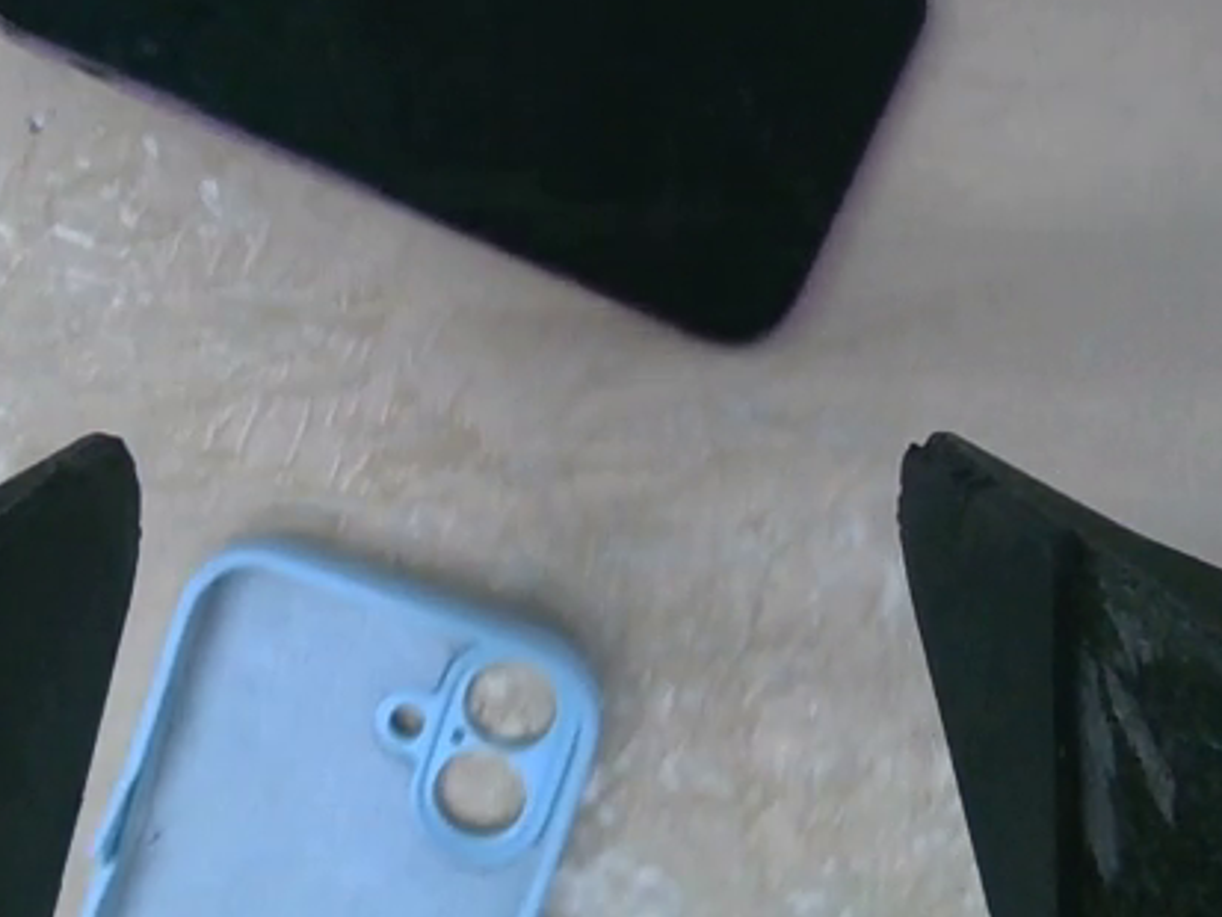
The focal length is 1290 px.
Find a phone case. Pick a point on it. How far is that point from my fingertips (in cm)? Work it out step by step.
Where the fingertips would meet: at (519, 460), depth ≈ 15.0 cm
Phone case: at (303, 897), depth ≈ 23.3 cm
Ahead = object depth - fingertip depth = 23.3 - 15.0 = 8.3 cm
Right of the fingertips ≈ -4.0 cm
Down from the fingertips ≈ 8.8 cm
Distance = √(ahead² + right² + down²) = √(8.3² + (-4.0)² + 8.8²) = 12.7 cm
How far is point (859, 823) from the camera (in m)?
0.229
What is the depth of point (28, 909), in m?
0.116
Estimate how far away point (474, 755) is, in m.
0.230
